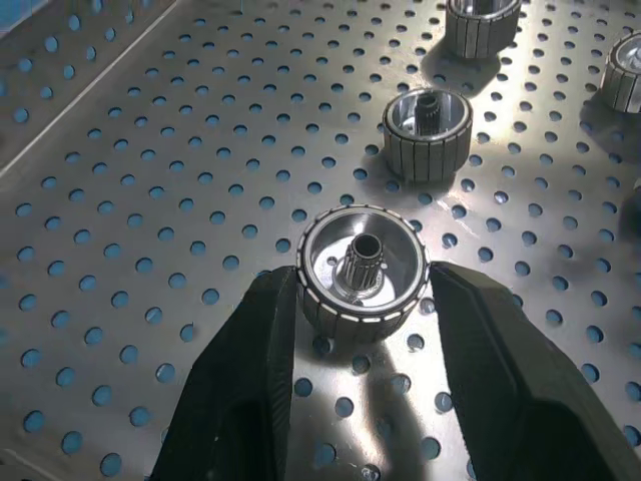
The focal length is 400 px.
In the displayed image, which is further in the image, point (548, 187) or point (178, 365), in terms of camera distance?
point (548, 187)

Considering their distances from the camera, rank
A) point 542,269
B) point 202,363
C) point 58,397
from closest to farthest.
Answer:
1. point 202,363
2. point 58,397
3. point 542,269

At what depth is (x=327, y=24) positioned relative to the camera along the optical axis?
0.716ft

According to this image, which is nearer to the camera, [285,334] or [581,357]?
[285,334]

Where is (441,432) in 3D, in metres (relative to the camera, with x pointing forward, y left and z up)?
(0.126, -0.038, -0.061)

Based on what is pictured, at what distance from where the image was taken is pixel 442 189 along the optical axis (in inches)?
6.67

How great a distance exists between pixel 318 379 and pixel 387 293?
0.132ft

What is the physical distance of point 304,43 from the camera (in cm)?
21.0

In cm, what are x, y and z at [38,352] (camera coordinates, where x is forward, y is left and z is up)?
(13.6, 10.0, -3.9)

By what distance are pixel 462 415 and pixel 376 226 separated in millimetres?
61

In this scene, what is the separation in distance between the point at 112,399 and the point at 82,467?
0.021 metres

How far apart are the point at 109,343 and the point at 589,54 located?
0.904ft

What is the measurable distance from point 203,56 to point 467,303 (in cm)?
18.9

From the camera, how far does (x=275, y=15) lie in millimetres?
221

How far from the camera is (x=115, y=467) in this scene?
0.398 feet

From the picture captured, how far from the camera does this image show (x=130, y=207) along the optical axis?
162mm

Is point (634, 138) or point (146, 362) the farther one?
point (634, 138)

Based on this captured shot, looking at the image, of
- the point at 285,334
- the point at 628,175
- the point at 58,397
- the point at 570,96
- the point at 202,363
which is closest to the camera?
the point at 202,363

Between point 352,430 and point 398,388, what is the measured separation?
0.020 meters

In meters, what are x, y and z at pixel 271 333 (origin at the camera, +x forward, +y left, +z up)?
(0.074, 0.009, -0.017)

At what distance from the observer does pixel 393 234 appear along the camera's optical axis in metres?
0.122

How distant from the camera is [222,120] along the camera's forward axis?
18.4 centimetres

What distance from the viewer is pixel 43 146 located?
0.575 ft
